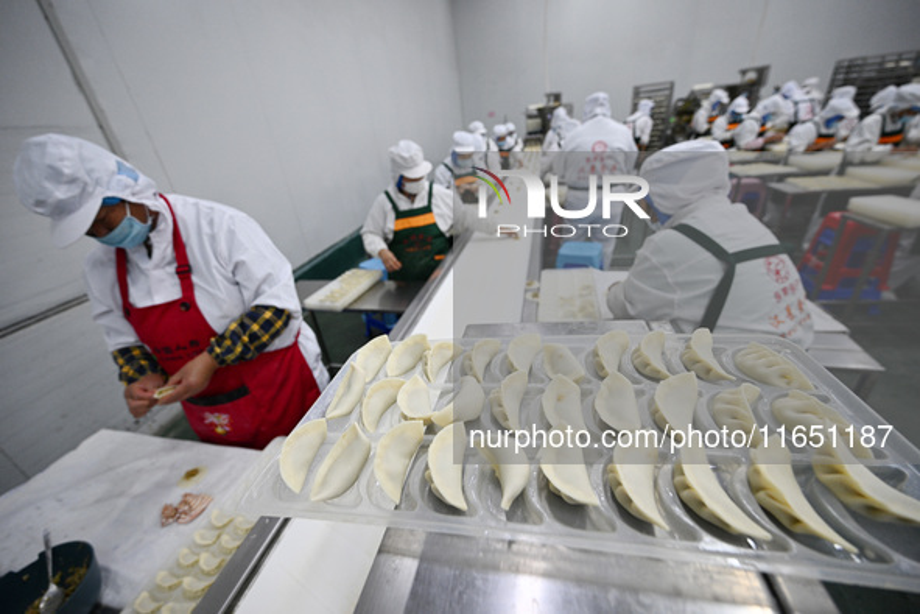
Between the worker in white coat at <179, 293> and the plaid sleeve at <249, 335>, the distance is 18.0 centimetres.
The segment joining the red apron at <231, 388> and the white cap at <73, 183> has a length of 52.1 centimetres.
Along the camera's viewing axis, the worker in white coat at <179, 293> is 93.2 centimetres out.
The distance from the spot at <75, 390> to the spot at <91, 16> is 118.4 centimetres.
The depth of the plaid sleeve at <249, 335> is 93.8 centimetres.
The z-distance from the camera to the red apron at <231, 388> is 102.6 centimetres.
